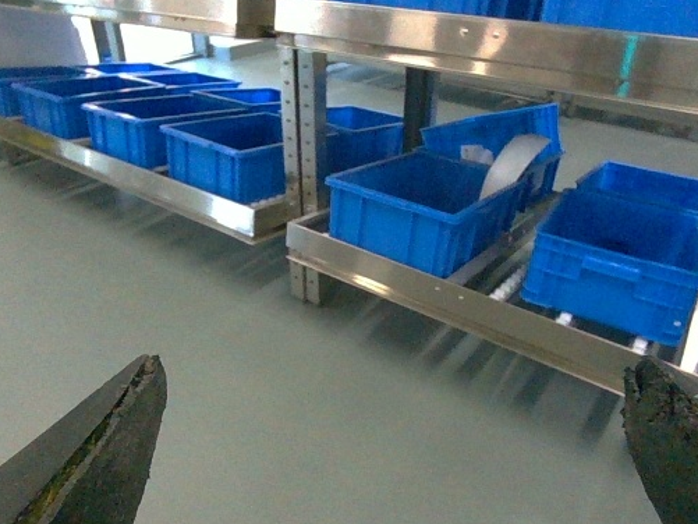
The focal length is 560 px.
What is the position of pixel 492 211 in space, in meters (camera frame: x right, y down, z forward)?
(0.347, -0.125, 1.366)

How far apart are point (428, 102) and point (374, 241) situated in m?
0.788

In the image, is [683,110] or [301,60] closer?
[683,110]

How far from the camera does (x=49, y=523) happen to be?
0.222ft

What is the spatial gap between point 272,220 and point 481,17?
83.7 centimetres

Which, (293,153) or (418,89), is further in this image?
(418,89)

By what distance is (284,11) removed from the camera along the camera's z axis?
117.4cm

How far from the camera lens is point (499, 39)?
3.045ft

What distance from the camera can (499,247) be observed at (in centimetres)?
145.1

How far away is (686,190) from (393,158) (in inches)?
34.86

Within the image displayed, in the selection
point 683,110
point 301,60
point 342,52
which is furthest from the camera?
point 301,60

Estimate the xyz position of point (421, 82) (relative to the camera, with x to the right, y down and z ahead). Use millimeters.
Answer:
(240, -602, 1862)

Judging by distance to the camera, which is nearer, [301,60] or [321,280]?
[301,60]

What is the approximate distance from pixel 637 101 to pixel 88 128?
1.745m

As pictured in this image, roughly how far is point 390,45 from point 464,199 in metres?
0.683

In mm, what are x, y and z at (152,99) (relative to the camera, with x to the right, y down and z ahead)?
(-744, -614, 2077)

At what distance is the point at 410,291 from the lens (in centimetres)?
129.9

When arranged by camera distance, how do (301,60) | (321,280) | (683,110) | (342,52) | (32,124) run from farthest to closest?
1. (32,124)
2. (321,280)
3. (301,60)
4. (342,52)
5. (683,110)

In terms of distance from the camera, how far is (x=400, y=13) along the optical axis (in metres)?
1.012

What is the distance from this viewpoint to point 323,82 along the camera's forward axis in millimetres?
1399

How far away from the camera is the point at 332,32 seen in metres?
1.122

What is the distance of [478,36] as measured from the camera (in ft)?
3.106

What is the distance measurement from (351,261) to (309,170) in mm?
301
